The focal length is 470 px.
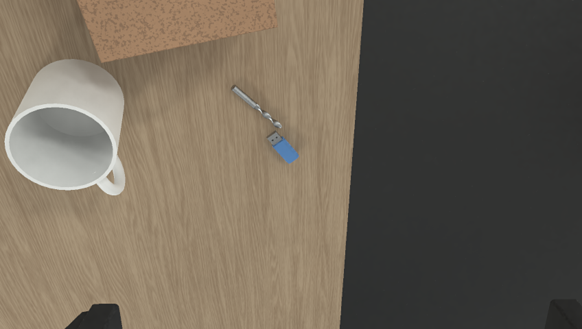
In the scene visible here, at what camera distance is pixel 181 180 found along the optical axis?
20.38 inches

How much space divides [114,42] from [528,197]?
6.921 ft

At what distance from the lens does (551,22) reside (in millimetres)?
1598

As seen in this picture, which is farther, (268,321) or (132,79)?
(268,321)

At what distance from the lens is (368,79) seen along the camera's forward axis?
1.57m

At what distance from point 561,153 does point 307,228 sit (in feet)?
5.78

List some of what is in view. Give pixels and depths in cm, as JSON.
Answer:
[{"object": "mug", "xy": [67, 133], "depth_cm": 45.4}, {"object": "USB stick", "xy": [283, 147], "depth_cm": 51.0}]

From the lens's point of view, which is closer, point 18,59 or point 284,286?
point 18,59

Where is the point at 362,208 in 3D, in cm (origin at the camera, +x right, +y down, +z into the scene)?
(28.8, 17.8, 190.1)

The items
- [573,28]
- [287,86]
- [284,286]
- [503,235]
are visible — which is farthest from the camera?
[503,235]

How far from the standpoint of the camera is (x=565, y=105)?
1.82 m

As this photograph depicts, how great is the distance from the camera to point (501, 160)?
1914 millimetres

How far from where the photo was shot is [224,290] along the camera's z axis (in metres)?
0.63

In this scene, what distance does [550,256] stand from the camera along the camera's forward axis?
93.28 inches

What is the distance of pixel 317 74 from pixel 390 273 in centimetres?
184.6

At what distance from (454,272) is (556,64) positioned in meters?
1.06

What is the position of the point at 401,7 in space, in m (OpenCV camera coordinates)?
(0.337, -0.482, 1.450)

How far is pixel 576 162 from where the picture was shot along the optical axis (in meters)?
2.02
